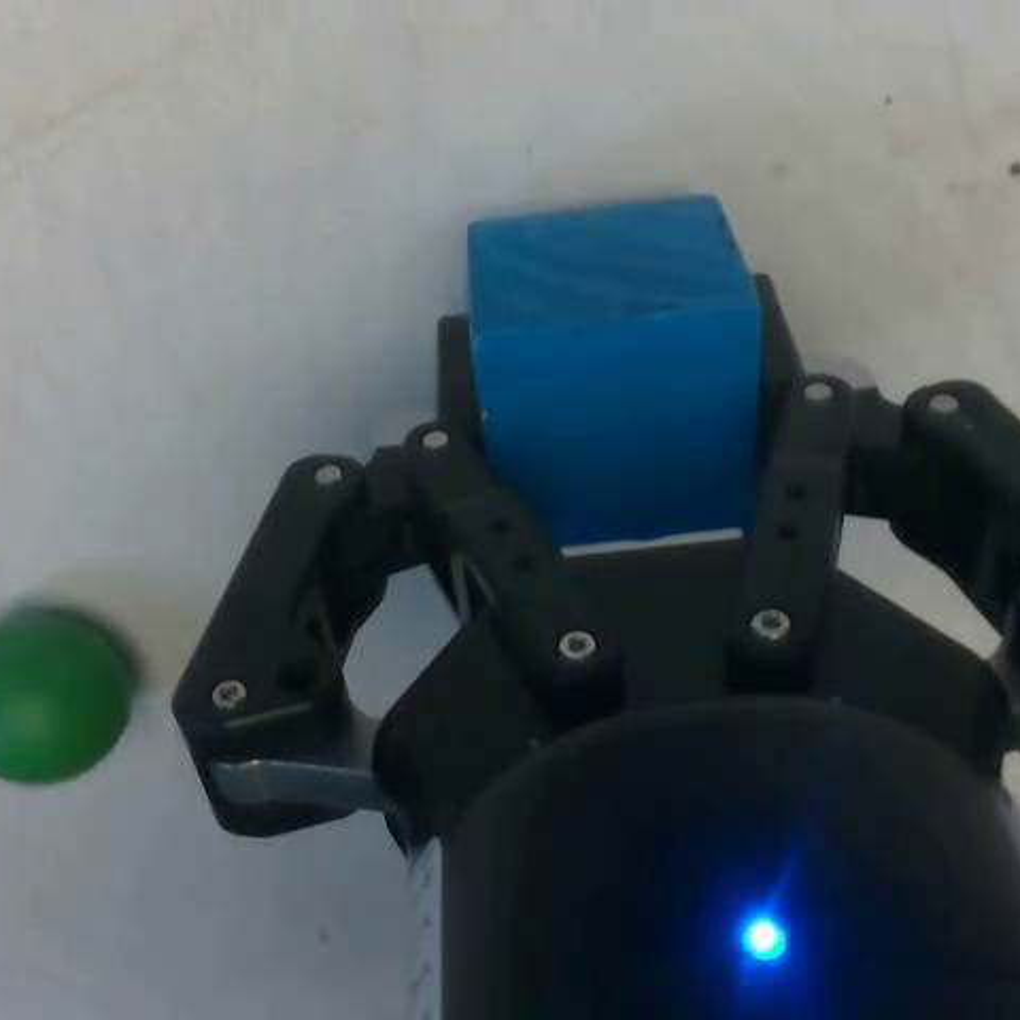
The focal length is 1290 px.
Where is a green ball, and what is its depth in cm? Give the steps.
Location: (37, 700)
Edges: (38, 608), (38, 783)
Span in the image = 783 - 608 = 175 px
Actual span ≈ 4.2 cm
Depth = focal length * actual span / span in the image = 1290 * 4.2 / 175 = 31.0 cm
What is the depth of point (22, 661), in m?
0.305
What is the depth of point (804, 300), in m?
0.279
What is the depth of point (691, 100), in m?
0.254
